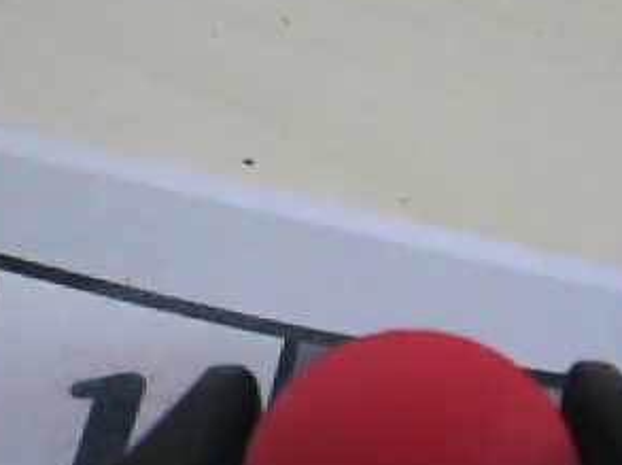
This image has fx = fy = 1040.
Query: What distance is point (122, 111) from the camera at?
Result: 6.7 inches
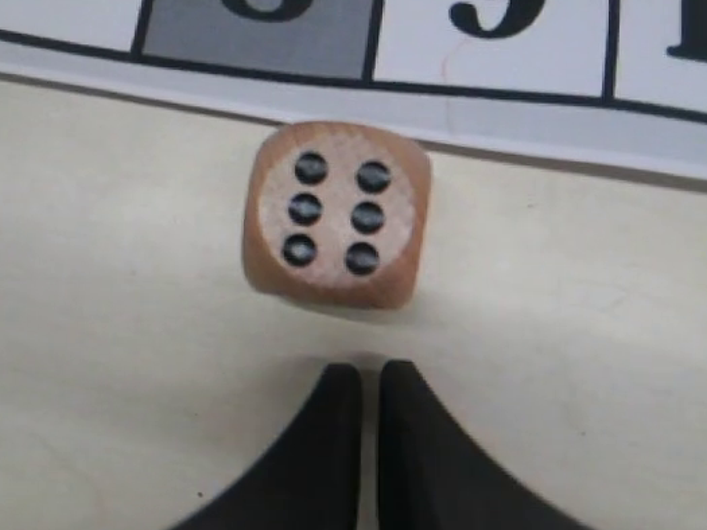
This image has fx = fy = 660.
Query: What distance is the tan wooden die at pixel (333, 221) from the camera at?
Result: 4.1 inches
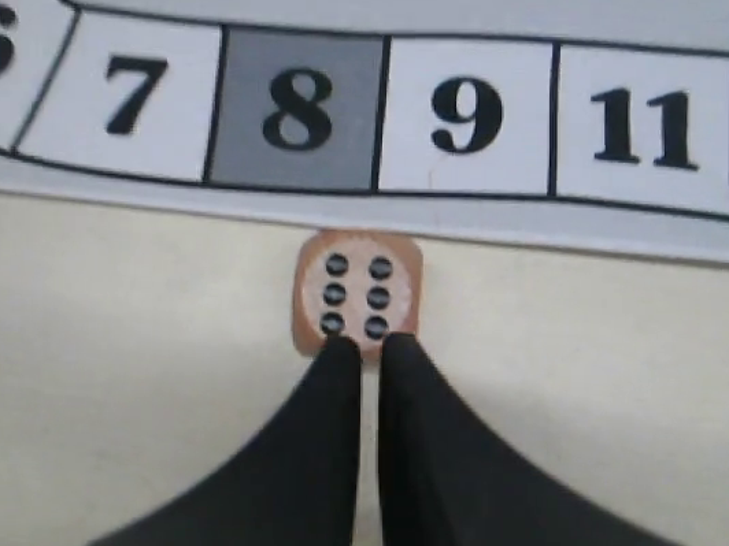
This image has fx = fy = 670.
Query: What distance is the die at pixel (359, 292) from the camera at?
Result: 6.0 inches
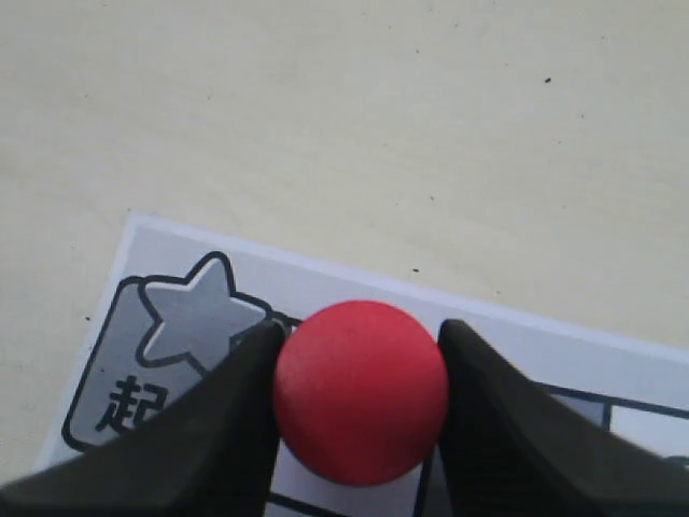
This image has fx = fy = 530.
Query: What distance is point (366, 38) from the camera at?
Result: 7.7 inches
